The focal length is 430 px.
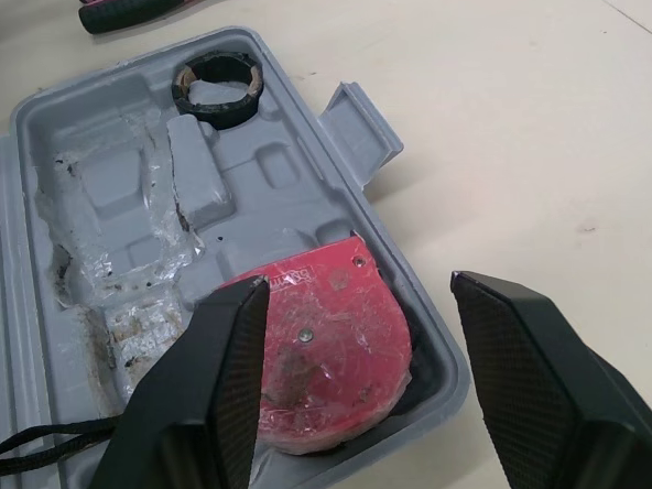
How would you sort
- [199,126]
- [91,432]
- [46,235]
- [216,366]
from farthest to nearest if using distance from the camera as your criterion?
[199,126] → [46,235] → [91,432] → [216,366]

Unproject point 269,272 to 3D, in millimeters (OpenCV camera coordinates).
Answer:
(-19, 9, 142)

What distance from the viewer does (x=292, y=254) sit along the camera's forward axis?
0.501 feet

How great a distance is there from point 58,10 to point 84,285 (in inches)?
8.61

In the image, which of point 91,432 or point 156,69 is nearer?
point 91,432

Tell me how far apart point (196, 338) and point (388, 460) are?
0.092 metres

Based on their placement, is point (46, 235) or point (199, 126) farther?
point (199, 126)

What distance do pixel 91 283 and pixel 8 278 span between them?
0.029m

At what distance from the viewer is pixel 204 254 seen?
166 millimetres

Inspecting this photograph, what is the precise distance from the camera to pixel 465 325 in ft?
0.351

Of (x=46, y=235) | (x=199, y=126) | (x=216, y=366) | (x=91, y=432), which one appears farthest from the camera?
(x=199, y=126)

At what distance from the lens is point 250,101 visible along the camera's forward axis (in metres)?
0.197

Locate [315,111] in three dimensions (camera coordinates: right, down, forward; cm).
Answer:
(-0.5, -6.6, 21.6)

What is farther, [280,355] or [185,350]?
[280,355]

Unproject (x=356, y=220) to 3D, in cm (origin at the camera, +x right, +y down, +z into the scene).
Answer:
(1.1, -0.9, 16.3)

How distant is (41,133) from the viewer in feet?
0.658

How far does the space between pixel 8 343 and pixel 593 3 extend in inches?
12.80

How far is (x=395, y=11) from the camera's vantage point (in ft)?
0.834

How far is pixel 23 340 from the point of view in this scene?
0.471 ft

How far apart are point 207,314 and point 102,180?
143 mm

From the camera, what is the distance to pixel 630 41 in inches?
8.96

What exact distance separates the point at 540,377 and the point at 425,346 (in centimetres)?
7.2

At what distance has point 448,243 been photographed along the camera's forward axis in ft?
0.562
